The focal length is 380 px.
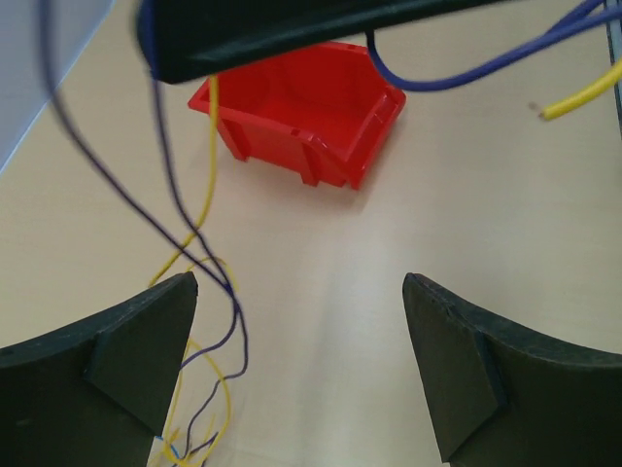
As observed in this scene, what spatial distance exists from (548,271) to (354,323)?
168 mm

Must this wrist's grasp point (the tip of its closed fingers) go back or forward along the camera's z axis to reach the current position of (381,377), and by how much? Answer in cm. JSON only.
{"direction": "forward", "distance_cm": 15.1}

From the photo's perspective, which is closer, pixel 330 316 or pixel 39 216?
pixel 330 316

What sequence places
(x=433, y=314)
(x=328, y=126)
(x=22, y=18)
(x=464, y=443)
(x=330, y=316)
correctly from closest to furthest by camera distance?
(x=464, y=443), (x=433, y=314), (x=330, y=316), (x=328, y=126), (x=22, y=18)

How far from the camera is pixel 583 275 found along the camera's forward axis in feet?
1.015

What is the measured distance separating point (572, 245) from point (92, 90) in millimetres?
604

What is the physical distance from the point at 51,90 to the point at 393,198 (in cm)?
50.9

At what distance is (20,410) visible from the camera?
0.062 meters

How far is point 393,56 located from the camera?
1.494ft

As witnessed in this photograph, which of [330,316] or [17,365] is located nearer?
[17,365]

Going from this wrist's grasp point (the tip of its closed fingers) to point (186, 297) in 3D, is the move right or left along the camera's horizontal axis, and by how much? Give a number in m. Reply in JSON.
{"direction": "left", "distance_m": 0.041}

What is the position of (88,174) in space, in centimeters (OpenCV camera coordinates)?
(-27.0, -7.7, 45.3)

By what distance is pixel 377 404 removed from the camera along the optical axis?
29.3cm

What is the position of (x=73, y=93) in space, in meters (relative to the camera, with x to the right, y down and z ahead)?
(-0.337, -0.203, 0.528)

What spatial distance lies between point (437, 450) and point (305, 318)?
141 mm

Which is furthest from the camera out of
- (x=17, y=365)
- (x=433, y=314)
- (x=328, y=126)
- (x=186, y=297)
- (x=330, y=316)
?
(x=328, y=126)

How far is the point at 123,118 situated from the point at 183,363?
33.4cm

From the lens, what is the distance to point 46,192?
45.2cm

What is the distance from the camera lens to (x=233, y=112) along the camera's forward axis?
34.7 centimetres

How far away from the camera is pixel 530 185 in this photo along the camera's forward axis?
13.90 inches

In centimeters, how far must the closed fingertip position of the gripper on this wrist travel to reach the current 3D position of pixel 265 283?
20.8

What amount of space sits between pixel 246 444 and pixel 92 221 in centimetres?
29.2

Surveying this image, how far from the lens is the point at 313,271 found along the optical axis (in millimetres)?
350

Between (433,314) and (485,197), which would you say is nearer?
(433,314)

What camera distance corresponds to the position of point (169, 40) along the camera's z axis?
73 mm

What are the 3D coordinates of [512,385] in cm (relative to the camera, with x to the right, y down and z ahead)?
(3.7, 2.7, 7.0)

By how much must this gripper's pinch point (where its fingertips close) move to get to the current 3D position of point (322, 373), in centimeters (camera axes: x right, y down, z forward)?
(1.3, 9.3, 16.0)
